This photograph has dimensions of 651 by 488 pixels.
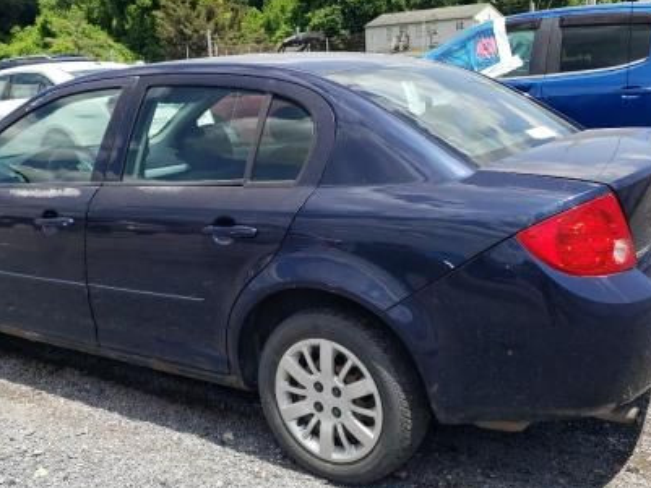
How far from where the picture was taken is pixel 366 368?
3.05m

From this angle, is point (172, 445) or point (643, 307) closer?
point (643, 307)

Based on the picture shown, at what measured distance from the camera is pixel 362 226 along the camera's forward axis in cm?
299

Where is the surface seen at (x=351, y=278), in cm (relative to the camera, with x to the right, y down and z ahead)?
(9, 12, 299)

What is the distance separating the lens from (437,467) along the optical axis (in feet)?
11.0

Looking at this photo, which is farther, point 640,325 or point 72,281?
point 72,281

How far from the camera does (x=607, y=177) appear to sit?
2.92 meters

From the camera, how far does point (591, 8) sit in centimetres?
695

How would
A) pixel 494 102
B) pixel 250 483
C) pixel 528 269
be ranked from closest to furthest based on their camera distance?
pixel 528 269
pixel 250 483
pixel 494 102

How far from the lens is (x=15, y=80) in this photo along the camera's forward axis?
11.5m

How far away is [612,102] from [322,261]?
4.35 metres

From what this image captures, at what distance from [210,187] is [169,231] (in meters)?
0.25

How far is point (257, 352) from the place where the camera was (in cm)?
342

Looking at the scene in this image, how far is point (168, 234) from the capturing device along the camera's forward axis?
347 cm

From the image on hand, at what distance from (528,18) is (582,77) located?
0.79m

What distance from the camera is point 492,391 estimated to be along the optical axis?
287 cm

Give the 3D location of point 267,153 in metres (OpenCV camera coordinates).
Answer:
(-0.23, -0.36, 3.37)

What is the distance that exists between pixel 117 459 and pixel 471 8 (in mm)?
73983

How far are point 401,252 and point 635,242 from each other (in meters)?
0.80

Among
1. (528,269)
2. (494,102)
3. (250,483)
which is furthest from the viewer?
(494,102)

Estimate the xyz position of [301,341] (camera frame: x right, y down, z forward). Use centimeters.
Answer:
(-9, 37, 317)

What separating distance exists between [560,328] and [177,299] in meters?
1.57

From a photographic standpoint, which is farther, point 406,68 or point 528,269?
point 406,68
